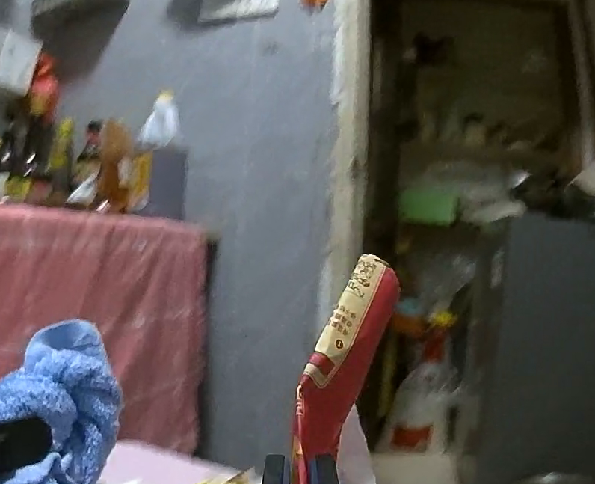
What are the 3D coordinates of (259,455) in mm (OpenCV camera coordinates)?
(-76, 410, 821)

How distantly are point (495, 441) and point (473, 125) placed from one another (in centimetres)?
146.0

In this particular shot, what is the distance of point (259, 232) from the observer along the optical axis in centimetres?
84.6

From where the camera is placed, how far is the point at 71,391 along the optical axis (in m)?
0.17

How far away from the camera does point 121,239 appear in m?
0.58

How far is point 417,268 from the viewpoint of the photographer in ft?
6.36

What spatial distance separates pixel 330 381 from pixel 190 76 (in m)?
0.90

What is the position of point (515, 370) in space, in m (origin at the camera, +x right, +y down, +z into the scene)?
(0.551, 0.299, 1.028)

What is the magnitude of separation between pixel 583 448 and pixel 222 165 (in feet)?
3.68

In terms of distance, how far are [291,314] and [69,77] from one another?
0.82 metres

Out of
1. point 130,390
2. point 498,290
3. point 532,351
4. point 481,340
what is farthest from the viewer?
point 481,340

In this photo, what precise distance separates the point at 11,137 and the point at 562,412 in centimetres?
144.7

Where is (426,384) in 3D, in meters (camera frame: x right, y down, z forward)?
(0.481, 0.513, 1.591)

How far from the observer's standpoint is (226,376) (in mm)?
847

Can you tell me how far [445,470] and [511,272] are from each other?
787mm

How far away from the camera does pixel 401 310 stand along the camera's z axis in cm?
163.1

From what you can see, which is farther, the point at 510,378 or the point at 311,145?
the point at 510,378

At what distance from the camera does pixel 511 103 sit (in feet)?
6.37

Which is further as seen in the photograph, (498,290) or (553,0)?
(553,0)

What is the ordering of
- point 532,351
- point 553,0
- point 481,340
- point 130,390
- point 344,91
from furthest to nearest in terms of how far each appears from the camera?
point 553,0 > point 481,340 > point 532,351 > point 344,91 > point 130,390

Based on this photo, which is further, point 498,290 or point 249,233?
point 498,290

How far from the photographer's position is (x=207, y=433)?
33.52 inches

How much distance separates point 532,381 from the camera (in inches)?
39.92
